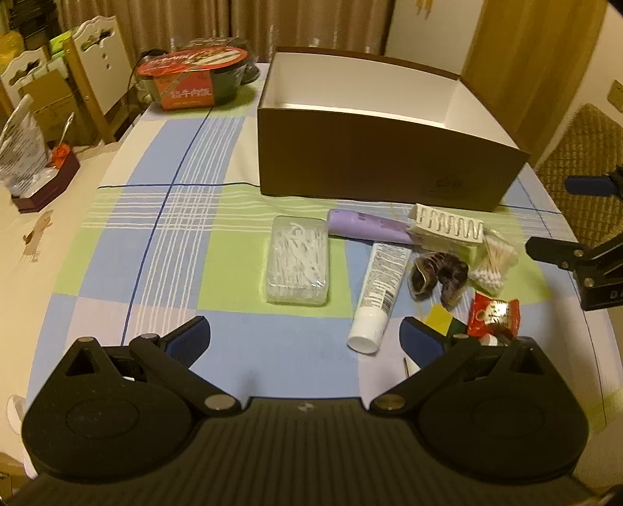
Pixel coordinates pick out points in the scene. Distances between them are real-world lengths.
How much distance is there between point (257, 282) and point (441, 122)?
484 mm

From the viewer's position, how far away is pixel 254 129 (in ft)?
1.41

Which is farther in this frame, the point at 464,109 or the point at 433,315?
the point at 464,109

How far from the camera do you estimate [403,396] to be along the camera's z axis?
62 mm

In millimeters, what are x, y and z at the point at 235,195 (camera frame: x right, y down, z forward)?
(-86, -65, 343)

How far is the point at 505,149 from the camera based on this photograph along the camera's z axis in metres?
0.27

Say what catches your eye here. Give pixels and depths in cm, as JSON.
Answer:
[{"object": "cloth", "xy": [164, 249], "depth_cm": 28.9}, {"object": "empty box", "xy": [374, 164], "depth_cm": 30.7}]

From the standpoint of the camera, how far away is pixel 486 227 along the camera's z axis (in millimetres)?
350

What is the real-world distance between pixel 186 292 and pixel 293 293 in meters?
0.10

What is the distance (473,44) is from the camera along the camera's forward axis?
548 millimetres

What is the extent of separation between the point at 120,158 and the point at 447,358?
0.48m

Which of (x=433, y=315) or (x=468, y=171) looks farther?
(x=468, y=171)

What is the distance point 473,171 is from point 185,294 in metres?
0.35

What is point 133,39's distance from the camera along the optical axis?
1.05 metres

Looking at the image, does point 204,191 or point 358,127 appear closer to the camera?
point 358,127

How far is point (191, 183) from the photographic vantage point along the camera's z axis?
351 mm

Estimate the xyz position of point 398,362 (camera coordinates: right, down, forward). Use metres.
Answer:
(0.084, 0.102, 0.239)

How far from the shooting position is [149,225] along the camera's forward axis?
12.08 inches
